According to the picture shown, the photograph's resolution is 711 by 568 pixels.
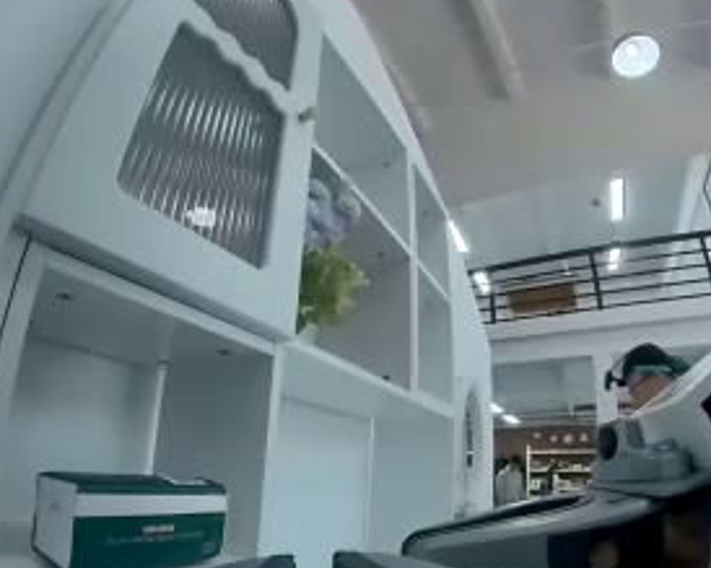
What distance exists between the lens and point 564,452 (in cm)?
454.0

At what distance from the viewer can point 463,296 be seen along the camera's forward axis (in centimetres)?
232.8

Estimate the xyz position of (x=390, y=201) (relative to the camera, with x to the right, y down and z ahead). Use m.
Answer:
(0.086, -0.203, 0.975)

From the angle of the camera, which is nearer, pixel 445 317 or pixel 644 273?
pixel 445 317

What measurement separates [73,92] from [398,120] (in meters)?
1.851

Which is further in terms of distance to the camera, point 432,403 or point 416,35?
point 416,35

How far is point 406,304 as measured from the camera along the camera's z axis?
83.2 cm

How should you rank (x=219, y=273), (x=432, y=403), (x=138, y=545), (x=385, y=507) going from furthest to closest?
(x=385, y=507) → (x=432, y=403) → (x=219, y=273) → (x=138, y=545)

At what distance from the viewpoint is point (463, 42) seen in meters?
4.953

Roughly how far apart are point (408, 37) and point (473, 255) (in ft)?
10.562

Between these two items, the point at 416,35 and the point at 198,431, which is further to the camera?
the point at 416,35

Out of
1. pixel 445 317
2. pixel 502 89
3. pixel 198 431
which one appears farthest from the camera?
pixel 502 89

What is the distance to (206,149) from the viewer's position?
0.387 meters

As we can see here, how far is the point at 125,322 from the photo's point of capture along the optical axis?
33.9cm

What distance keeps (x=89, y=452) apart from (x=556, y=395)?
526.1 centimetres

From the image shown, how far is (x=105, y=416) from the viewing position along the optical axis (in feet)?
1.424

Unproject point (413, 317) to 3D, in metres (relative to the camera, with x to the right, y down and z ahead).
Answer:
(0.123, 0.069, 0.826)

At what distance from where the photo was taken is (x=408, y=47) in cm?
506.5

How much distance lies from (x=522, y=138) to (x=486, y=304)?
8.364ft

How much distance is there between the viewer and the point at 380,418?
3.264 ft

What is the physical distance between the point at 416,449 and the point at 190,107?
3.037ft

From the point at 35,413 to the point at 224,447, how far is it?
0.786ft

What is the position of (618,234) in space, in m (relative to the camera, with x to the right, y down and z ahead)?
(4.054, -0.891, 5.726)
